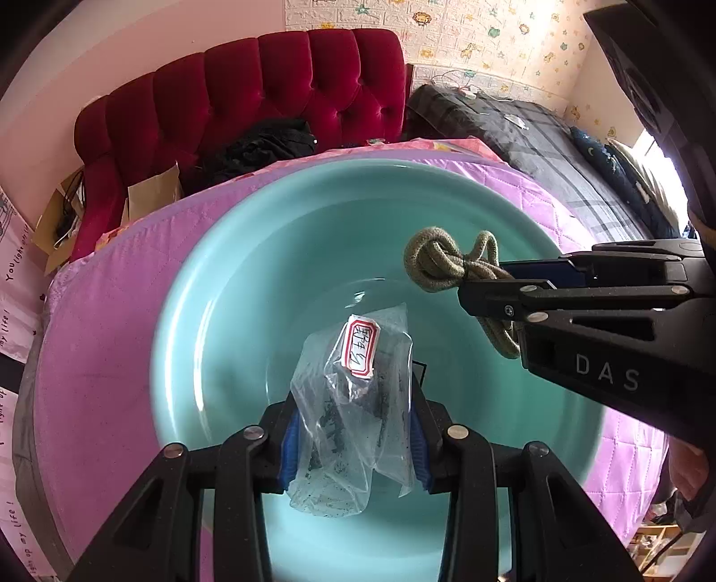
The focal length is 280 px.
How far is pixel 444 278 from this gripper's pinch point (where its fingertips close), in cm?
6.8

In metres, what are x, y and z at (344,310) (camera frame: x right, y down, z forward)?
(-0.007, 0.000, 0.225)

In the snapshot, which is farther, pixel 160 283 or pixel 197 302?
pixel 160 283

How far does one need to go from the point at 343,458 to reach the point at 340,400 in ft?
0.07

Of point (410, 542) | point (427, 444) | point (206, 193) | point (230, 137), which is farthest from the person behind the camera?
point (230, 137)

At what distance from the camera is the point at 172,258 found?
0.800ft

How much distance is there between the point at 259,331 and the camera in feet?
0.61

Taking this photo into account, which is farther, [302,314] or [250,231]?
[302,314]

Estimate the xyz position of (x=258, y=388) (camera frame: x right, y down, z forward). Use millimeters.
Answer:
(-66, 55, 180)

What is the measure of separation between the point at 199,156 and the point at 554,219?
97.6 centimetres

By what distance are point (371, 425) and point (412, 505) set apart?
0.11m

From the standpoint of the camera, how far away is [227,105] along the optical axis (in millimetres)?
638

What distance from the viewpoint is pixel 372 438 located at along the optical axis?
3.69 inches

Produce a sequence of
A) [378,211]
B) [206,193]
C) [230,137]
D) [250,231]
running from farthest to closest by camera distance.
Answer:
[230,137] → [206,193] → [378,211] → [250,231]

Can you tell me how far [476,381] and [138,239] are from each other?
1.278 feet

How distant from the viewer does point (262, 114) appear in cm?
70.7

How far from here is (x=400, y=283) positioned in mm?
234

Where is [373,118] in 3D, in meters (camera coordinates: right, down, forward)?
(0.079, -0.731, 0.868)

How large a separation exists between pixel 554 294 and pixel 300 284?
0.17m

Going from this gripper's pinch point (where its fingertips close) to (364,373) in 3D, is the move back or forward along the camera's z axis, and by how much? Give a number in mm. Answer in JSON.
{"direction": "back", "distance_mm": 30}

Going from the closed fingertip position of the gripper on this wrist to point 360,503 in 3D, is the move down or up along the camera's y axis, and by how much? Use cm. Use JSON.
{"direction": "down", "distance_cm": 3.7}

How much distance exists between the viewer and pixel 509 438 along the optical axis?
6.46 inches

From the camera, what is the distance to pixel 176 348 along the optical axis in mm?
120

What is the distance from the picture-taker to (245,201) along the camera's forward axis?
0.512 ft

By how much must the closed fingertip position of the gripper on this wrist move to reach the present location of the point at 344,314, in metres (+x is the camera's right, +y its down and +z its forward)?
(-0.006, -0.031, 0.093)

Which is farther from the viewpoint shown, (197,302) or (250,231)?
(250,231)

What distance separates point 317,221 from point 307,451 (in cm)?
15.4
